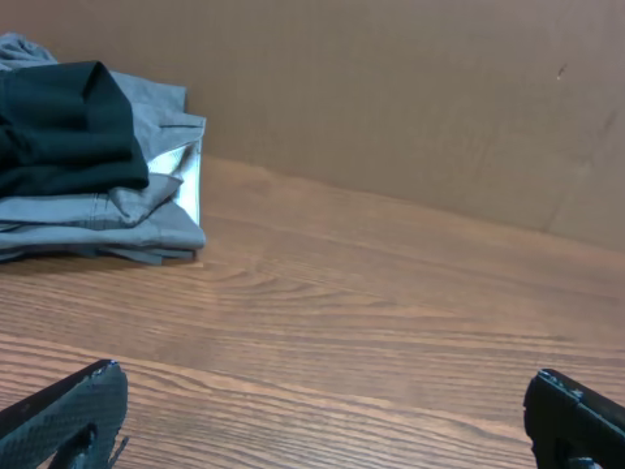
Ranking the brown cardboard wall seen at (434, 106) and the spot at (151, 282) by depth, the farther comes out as the brown cardboard wall seen at (434, 106).
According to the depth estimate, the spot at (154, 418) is 26 cm from the camera.
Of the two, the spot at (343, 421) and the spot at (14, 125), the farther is the spot at (14, 125).
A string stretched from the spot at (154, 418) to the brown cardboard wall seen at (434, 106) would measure 48 cm.
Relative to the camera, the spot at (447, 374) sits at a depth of 34 cm.
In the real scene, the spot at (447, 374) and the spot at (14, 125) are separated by 40 cm, point to point.
